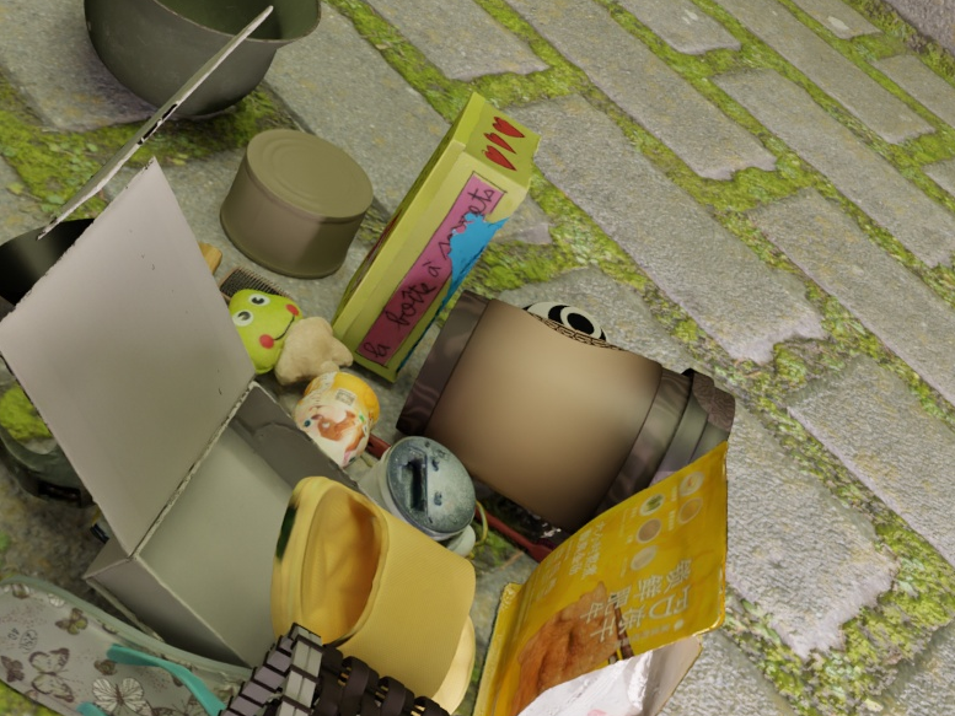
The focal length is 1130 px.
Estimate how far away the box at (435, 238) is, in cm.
94.8
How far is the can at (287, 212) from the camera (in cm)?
104.7
